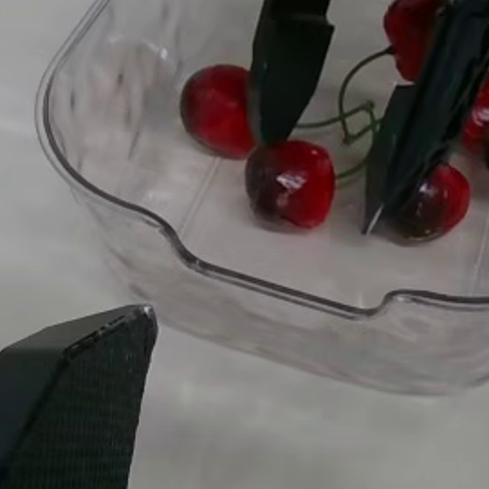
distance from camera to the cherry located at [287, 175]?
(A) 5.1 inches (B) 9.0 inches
(B)
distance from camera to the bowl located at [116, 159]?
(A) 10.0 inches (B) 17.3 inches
(A)
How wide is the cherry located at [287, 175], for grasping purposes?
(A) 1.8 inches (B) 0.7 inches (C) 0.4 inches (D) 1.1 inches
(D)
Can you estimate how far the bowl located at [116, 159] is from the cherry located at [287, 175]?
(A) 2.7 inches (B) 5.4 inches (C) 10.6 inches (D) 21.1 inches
(A)
